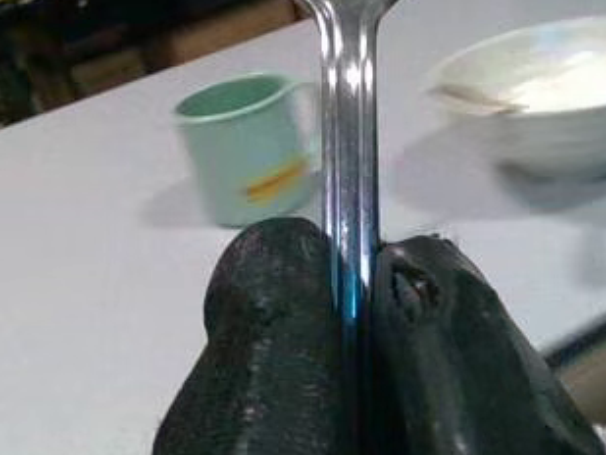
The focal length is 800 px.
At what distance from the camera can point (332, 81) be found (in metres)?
0.11

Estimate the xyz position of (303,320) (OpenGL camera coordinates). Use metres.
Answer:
(0.000, -0.008, -0.074)

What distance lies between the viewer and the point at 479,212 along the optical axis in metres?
0.46

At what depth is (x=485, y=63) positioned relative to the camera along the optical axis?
499 mm

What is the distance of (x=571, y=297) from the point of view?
1.229 ft

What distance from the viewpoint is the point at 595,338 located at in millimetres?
358

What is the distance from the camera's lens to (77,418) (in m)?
0.37

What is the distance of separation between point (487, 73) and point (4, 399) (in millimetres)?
337

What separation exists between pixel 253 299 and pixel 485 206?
392 millimetres

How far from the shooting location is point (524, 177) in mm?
477

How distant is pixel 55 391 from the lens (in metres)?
0.40

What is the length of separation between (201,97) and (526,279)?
0.783 ft

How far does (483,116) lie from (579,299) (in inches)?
4.52

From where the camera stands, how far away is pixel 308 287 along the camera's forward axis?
0.08 m

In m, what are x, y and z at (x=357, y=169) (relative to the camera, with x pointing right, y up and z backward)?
(0.007, 0.007, -0.100)

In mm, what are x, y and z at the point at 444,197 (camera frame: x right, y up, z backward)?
(84, 18, -477)
